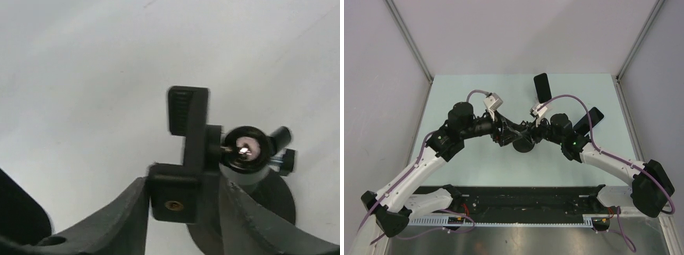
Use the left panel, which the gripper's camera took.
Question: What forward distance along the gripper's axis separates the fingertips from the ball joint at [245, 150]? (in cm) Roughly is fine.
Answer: 2 cm

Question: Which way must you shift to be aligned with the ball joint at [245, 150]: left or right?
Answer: Right

